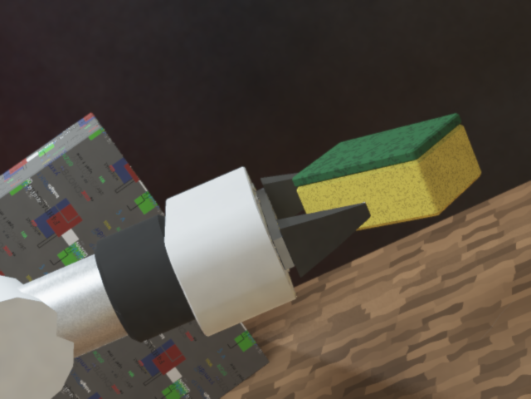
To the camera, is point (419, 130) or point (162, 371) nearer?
point (419, 130)

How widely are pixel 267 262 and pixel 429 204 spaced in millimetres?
94

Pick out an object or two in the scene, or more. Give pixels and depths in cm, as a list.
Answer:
- sponge [393,172]: 64.2 cm

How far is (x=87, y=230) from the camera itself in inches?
31.50

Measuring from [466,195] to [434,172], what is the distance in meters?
0.497

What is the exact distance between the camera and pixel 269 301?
62.0 cm

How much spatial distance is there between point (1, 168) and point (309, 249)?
0.642 m

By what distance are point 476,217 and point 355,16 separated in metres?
0.272

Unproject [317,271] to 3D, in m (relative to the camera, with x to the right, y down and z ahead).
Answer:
(0.052, 0.071, 1.192)

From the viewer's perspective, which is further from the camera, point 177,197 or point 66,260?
point 66,260

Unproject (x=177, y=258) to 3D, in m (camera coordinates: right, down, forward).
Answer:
(-0.045, 0.030, 0.612)

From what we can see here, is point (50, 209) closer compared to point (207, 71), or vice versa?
point (50, 209)

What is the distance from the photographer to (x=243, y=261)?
2.007ft

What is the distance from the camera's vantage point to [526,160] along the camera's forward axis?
1.101m

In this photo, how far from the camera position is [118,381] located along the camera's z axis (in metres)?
0.831

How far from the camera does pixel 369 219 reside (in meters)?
0.665

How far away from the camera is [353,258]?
117.9cm

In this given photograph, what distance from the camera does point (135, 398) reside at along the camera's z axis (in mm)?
837
